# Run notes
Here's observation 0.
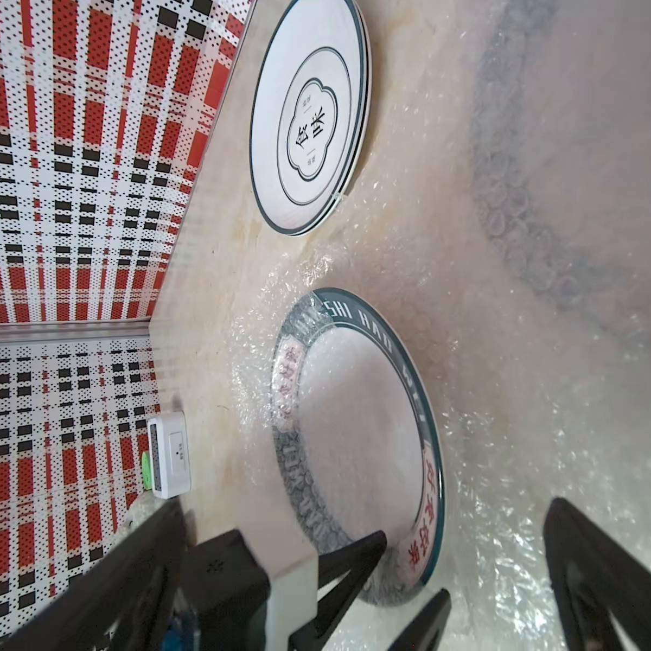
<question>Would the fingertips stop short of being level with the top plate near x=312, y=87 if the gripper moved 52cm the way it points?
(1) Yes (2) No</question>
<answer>(2) No</answer>
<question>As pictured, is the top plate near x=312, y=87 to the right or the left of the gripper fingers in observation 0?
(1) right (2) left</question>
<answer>(2) left</answer>
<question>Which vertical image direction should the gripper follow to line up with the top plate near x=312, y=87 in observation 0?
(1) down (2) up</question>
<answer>(2) up</answer>
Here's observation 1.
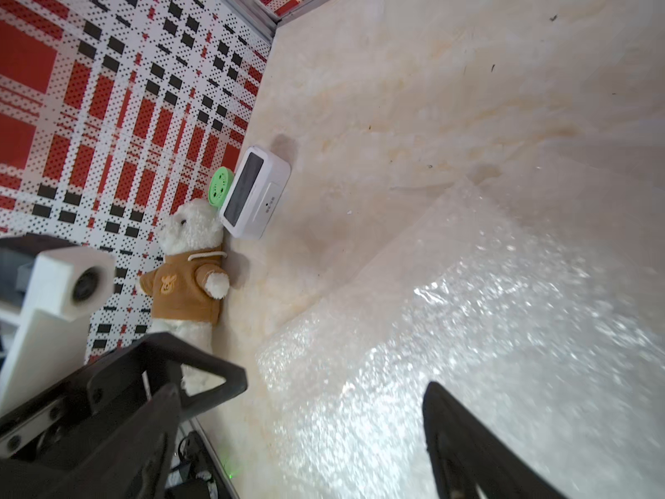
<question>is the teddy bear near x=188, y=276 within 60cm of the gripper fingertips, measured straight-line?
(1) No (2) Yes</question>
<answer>(2) Yes</answer>
